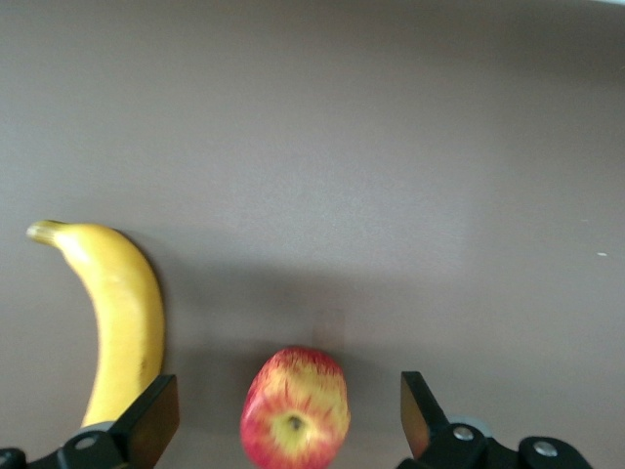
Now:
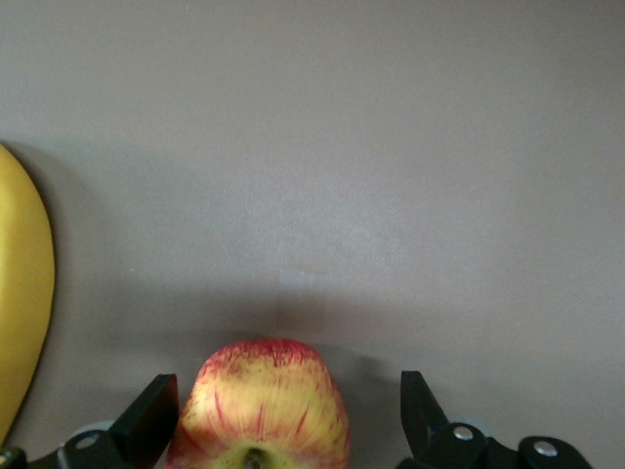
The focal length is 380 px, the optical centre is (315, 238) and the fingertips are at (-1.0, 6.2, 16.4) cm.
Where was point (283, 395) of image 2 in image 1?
[323, 393]
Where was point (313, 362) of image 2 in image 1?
[340, 376]
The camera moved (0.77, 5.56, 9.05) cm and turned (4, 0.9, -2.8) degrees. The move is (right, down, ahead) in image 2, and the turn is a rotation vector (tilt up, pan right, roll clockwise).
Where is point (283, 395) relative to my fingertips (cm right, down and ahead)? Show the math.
In image 1: (323, 393)
Lens distortion: small
Without the rotation = (323, 393) rotated by (-4, -0.9, 2.8) degrees = (309, 425)
Shift in y = 425 - 395 = 30 px
Pixels from centre = 425 - 238 = 187 px
Depth = (focal length * move down - pixels from centre * move ahead) / shift = (380 * 5.56 - 187 * 9.05) / 30 = (2112.8 - 1692.35) / 30 = 420.45 / 30 = 14.0 cm
Right of the camera = (x - centre x) * depth / focal length = (283 - 315) * 14.0 / 380 = -1.2 cm
Down from the camera = (y - centre y) * depth / focal length = (395 - 238) * 14.0 / 380 = 5.8 cm
From the fingertips = (right, down, depth) - fingertips = (-1.2, 5.8, 14.0) - (-1.0, 6.2, 16.4) = (-0.2, -0.4, -2.4) cm
Is that point where the fingertips would close? yes
